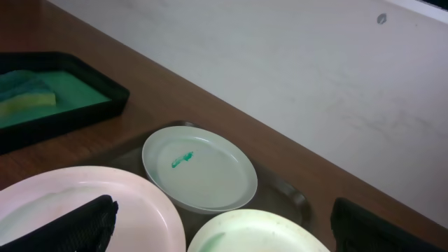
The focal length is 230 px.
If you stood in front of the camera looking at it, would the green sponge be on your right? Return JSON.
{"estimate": "yes"}

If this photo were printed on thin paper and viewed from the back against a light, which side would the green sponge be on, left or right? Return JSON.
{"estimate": "right"}

